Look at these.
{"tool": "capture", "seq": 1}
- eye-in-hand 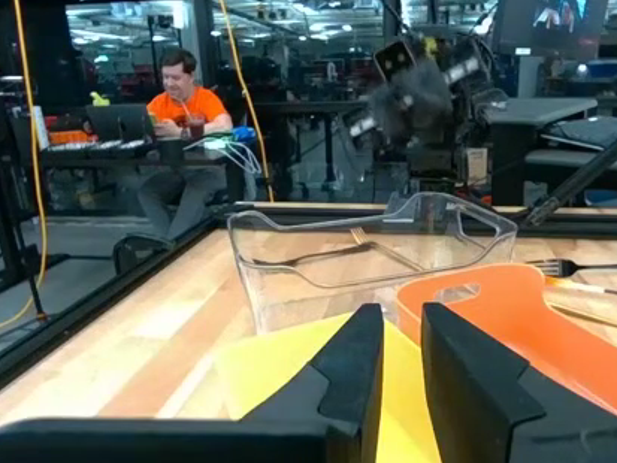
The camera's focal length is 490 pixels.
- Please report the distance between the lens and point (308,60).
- 3.38 metres.
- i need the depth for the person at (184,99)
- 2.66 metres.
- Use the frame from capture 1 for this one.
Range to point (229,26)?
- 3.34 metres.
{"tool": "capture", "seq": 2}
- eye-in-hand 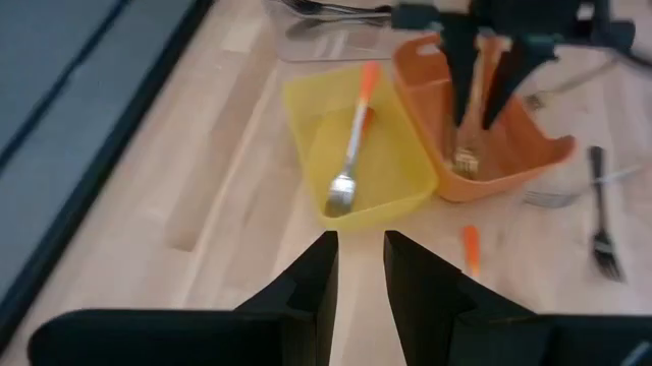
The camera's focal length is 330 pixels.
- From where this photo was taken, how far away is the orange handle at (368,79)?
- 0.40 metres.
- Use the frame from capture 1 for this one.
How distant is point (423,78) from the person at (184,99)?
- 2.32 metres.
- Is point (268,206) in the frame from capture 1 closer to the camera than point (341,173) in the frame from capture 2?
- No.
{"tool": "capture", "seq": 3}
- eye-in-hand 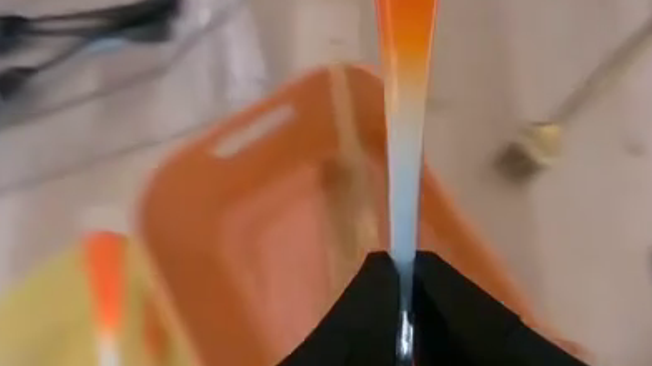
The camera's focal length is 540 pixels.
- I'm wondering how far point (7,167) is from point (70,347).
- 0.13 metres.
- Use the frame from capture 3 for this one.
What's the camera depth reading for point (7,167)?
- 0.37 metres.
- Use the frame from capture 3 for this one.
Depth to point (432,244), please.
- 0.31 metres.
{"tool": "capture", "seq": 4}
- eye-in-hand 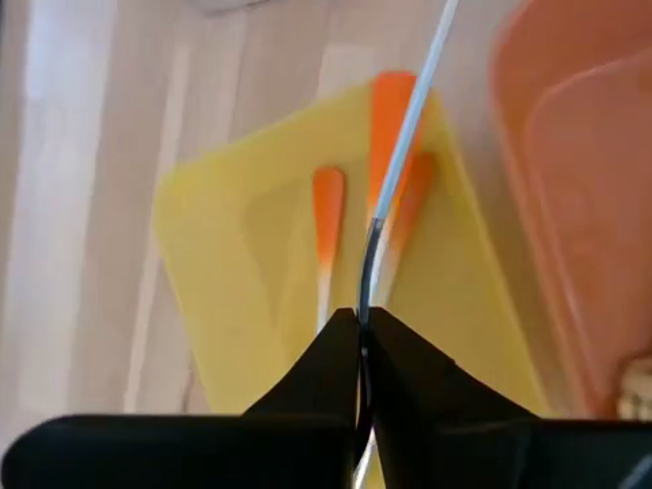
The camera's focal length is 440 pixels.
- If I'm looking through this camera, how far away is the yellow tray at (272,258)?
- 0.25 metres.
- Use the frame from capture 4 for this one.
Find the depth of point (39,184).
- 0.30 metres.
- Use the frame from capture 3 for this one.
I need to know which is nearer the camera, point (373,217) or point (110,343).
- Point (110,343).
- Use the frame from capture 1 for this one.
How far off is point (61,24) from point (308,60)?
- 1.82 metres.
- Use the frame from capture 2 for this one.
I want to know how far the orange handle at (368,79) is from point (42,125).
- 1.78 metres.
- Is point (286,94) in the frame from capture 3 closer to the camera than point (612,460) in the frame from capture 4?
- No.
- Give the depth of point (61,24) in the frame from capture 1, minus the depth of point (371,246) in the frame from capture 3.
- 3.34 metres.
